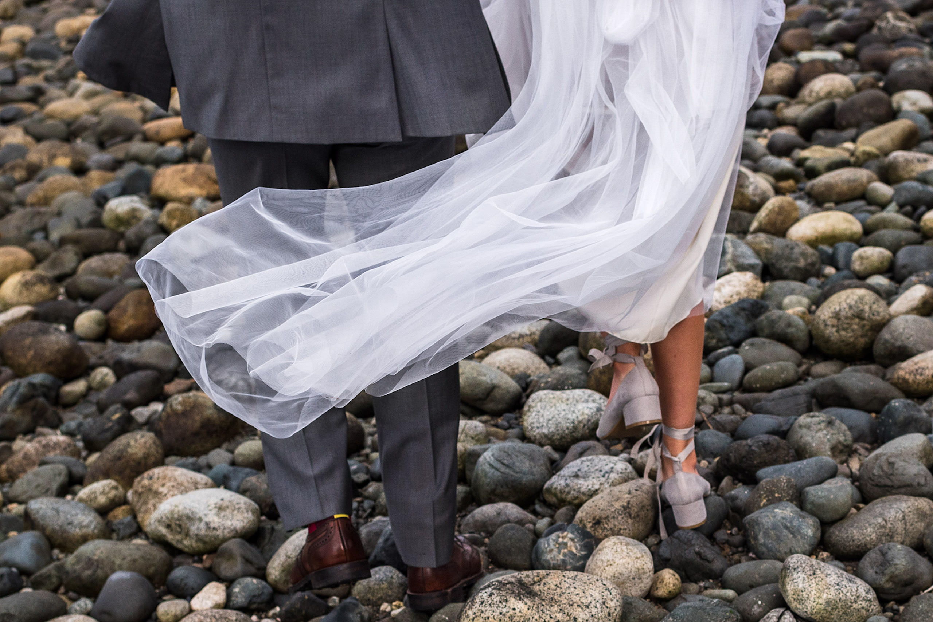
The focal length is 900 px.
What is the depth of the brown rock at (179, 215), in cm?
517.2
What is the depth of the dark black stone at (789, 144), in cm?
498.8
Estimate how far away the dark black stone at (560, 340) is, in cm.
361.9
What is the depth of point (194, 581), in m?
2.604
